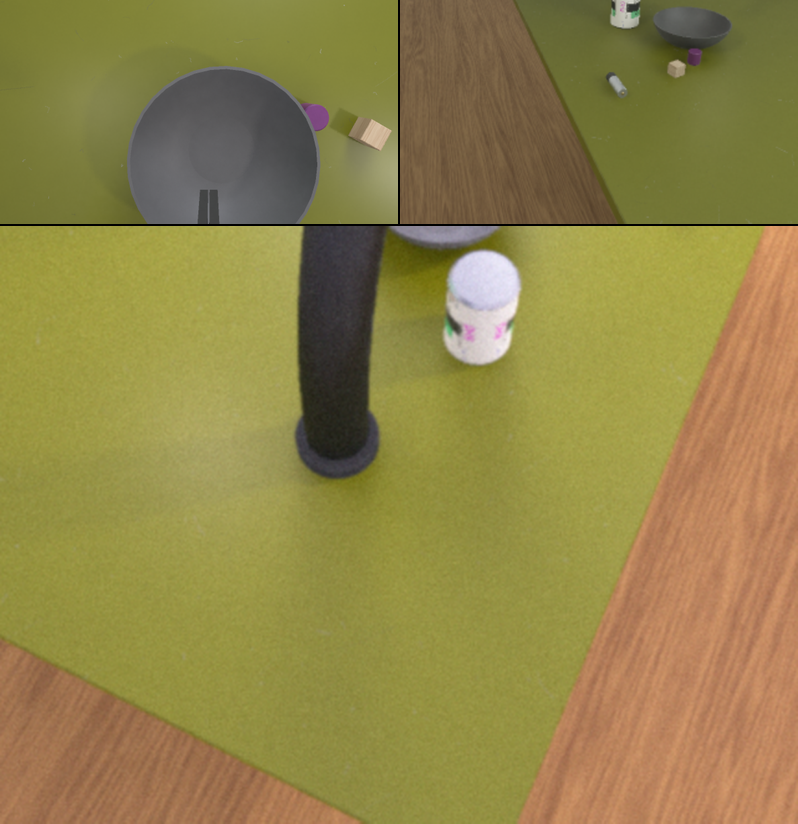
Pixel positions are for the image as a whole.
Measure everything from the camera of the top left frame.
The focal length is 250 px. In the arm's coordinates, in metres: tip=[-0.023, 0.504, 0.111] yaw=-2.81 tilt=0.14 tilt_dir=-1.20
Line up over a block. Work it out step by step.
Block: pixel (369, 133)
Where the gripper would land: (209, 144)
Gap right in the picture ~ 0.173 m
Gap up in the picture ~ 0.019 m
Picture right, in the arm's axes = (cos(yaw), sin(yaw)) = (cos(-2.81), sin(-2.81)) = (-0.946, -0.326)
Picture up, in the arm's axes = (-sin(yaw), cos(yaw)) = (0.326, -0.946)
Move = gap right * picture right + gap up * picture up = 0.173 * (-0.946, -0.326) + 0.019 * (0.326, -0.946) = (-0.157, -0.074) m
Target = tip + move = (-0.023, 0.504) + (-0.157, -0.074) = (-0.180, 0.430) m
Length of the move = sqrt((-0.157)**2 + (-0.074)**2) = 0.174 m
Lined up before moving (within 0.02 m)? 0.174 >= 0.02, so no
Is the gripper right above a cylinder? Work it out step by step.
Cylinder: pixel (317, 115)
Where the gripper would land: (209, 144)
Gap right in the picture ~ 0.114 m
Gap up in the picture ~ 0.038 m
Picture right, in the arm's axes = (cos(yaw), sin(yaw)) = (cos(-2.81), sin(-2.81)) = (-0.946, -0.326)
Picture up, in the arm's axes = (-sin(yaw), cos(yaw)) = (0.326, -0.946)
Move = gap right * picture right + gap up * picture up = 0.114 * (-0.946, -0.326) + 0.038 * (0.326, -0.946) = (-0.095, -0.073) m
Target = tip + move = (-0.023, 0.504) + (-0.095, -0.073) = (-0.118, 0.431) m
Length of the move = sqrt((-0.095)**2 + (-0.073)**2) = 0.120 m
Lined up (within 0.02 m)? 0.120 >= 0.02, so no
